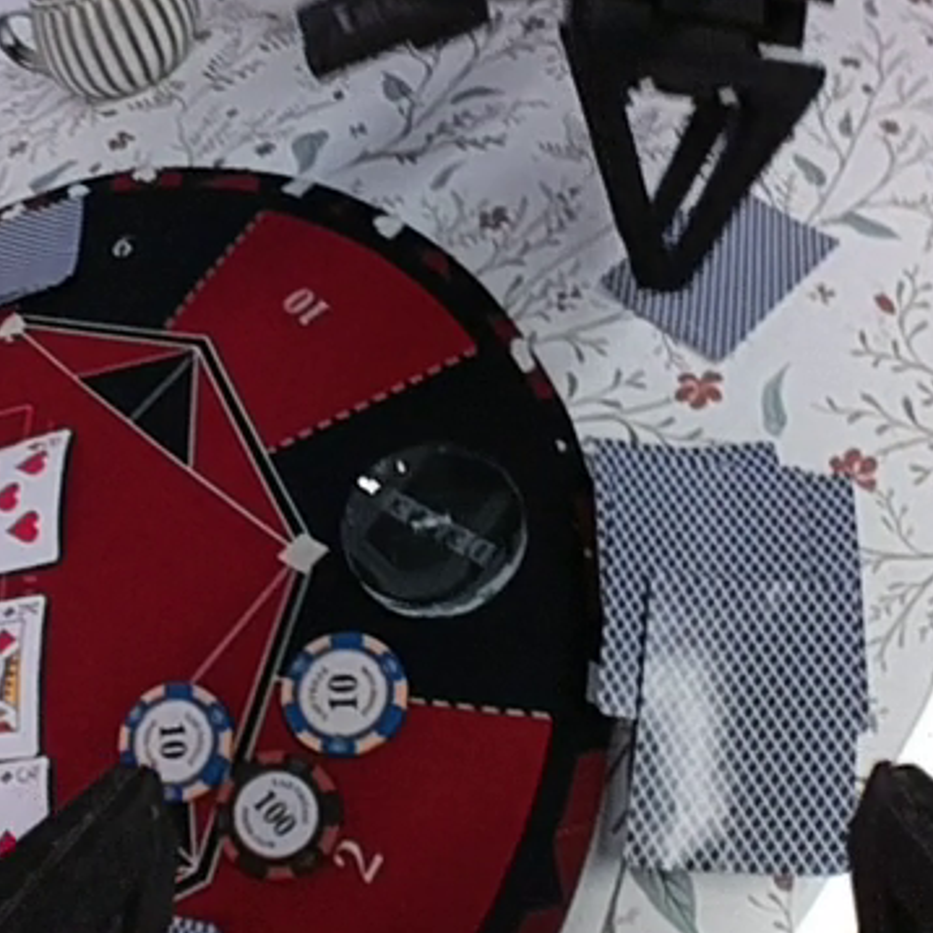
Question: What direction, left or right, puts the gripper in line with the grey-blue-backed card at x=767, y=251?
Answer: Pretty sure it's right.

Question: What's the approach distance from the fingertips to the grey-blue-backed card at x=767, y=251?
Answer: Still 277mm.

